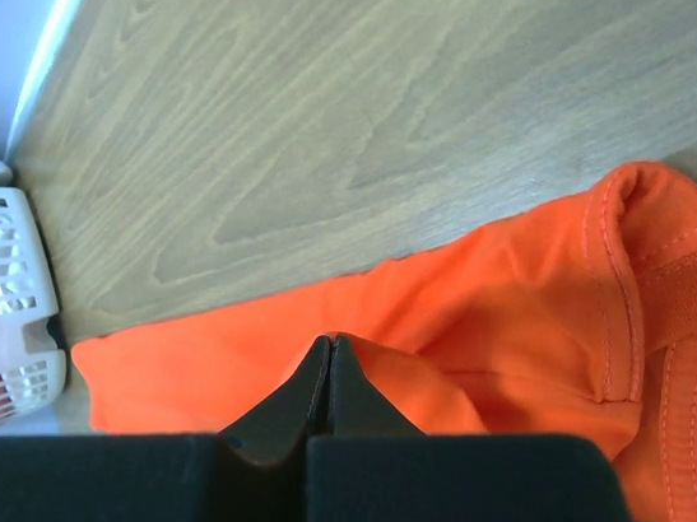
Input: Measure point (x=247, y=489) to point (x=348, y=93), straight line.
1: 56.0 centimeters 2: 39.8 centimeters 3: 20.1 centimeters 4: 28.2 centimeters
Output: 3
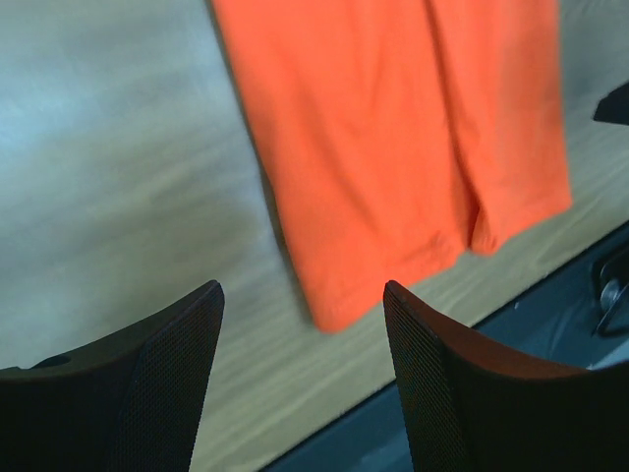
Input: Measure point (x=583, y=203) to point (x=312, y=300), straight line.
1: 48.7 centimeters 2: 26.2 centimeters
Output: 2
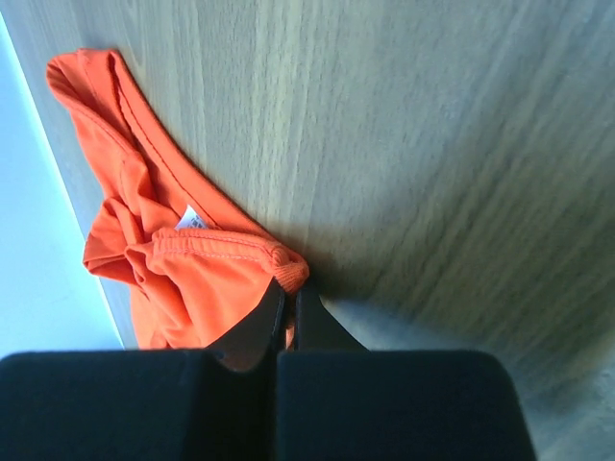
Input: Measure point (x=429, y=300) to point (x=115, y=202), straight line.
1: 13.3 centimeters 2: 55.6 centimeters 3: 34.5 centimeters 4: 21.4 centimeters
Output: 4
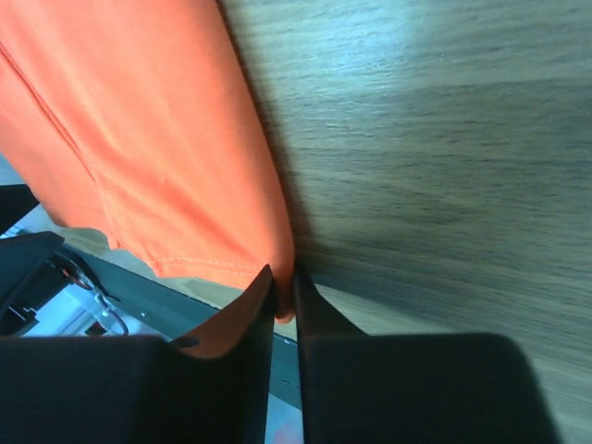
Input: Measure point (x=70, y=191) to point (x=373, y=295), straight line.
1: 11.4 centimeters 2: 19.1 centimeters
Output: 2
